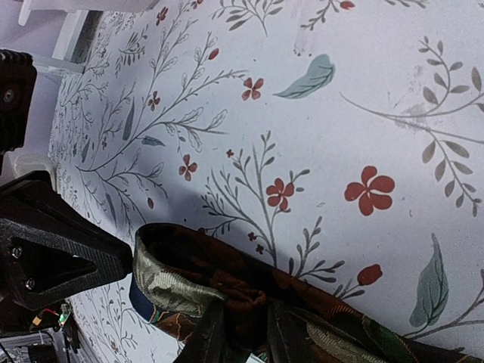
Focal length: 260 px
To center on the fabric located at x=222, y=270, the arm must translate left.
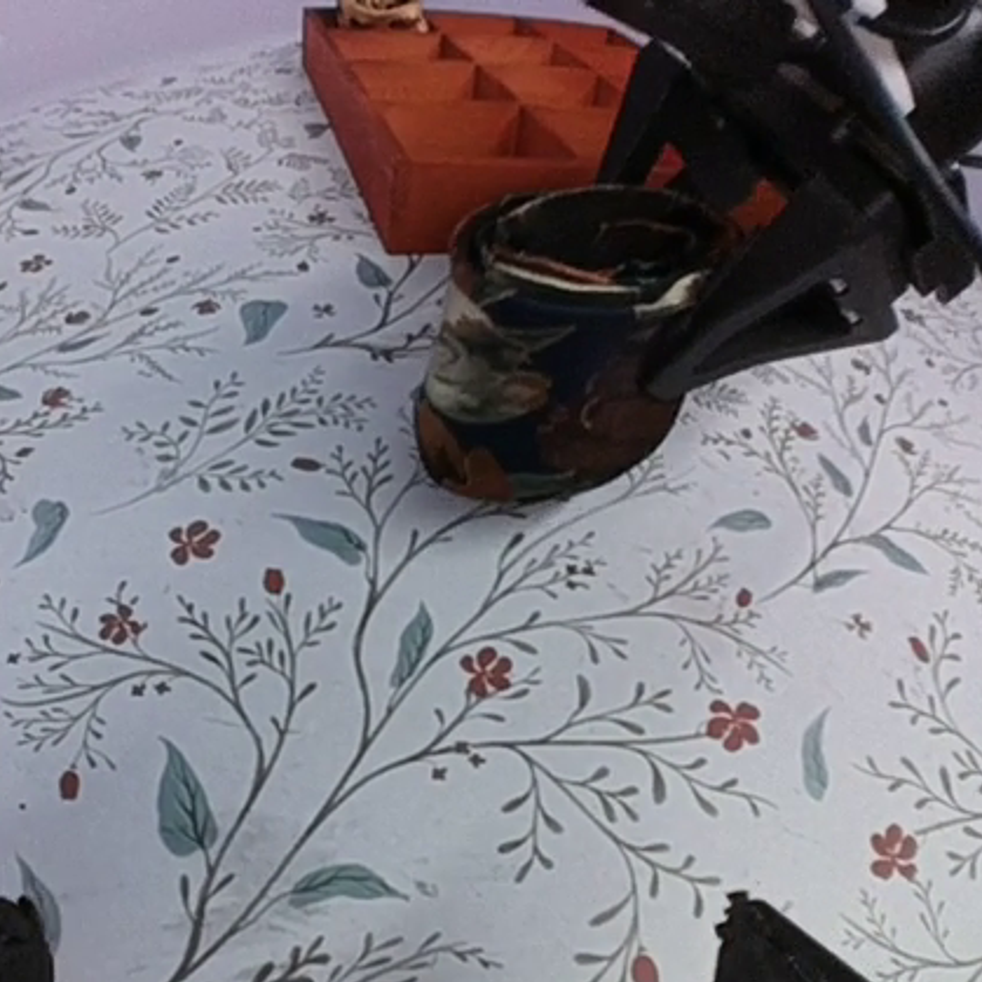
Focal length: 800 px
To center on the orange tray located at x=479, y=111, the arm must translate right.
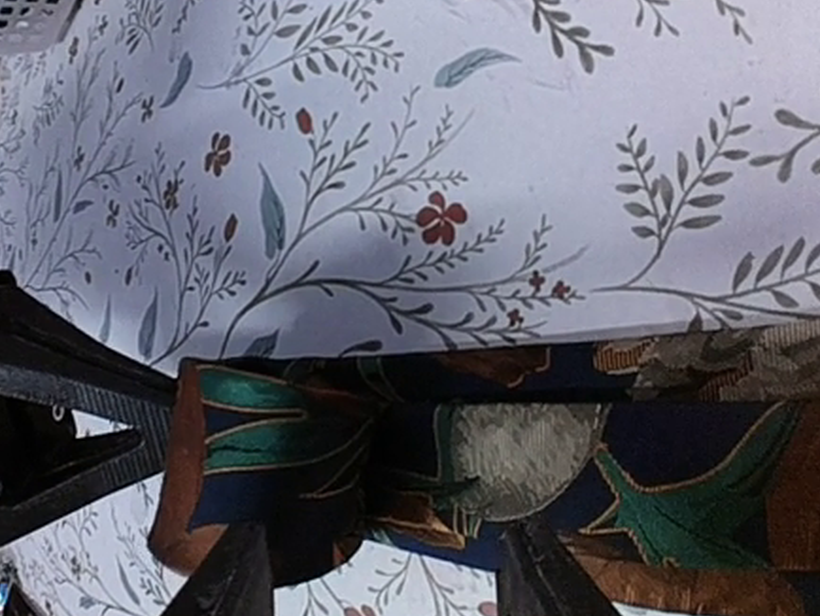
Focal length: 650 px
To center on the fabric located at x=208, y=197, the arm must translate left.
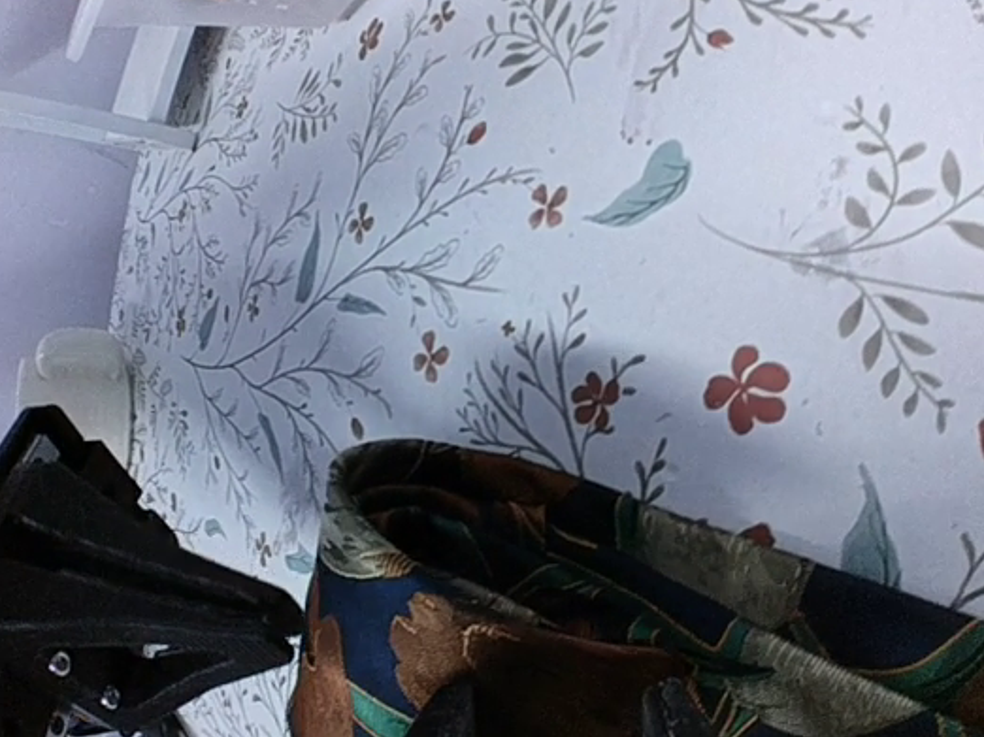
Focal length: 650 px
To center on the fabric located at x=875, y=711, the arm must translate right.
